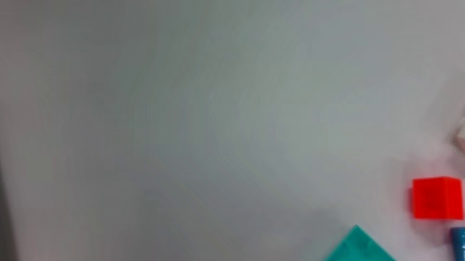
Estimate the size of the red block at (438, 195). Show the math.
Actual size ≈ 1.5 cm
Endpoints: (438, 177), (438, 218)
Size in the image = 218 - 177 = 41 px
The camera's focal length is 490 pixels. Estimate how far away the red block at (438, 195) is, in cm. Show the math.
Distance = focal length · actual size / size in the image = 490 · 1.5 / 41 = 17.9 cm
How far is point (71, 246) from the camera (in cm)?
21.3
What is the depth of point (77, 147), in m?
0.225
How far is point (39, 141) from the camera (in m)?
0.228
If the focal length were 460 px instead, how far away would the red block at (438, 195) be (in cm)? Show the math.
Distance = focal length · actual size / size in the image = 460 · 1.5 / 41 = 16.8 cm
